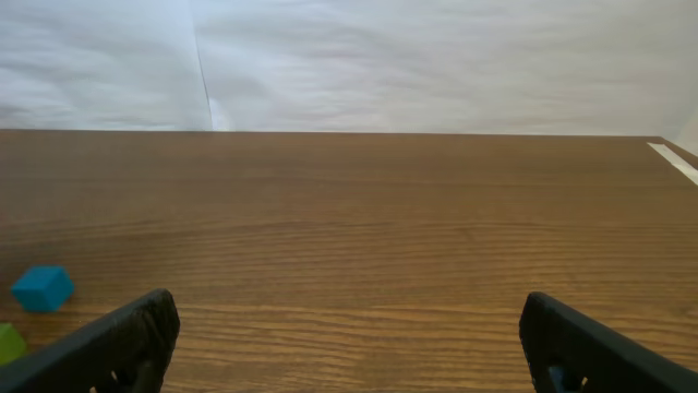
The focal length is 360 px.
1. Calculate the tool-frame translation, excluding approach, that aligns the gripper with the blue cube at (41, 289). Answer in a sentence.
You'd move 255 millimetres left and 130 millimetres down.
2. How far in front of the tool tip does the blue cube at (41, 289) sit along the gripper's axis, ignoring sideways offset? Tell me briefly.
Approx. 145 millimetres.
